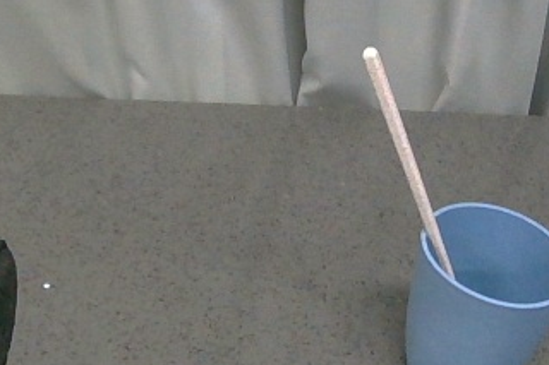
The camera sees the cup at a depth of 32 centimetres.
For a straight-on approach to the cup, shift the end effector 11 centimetres to the right and 16 centimetres down.
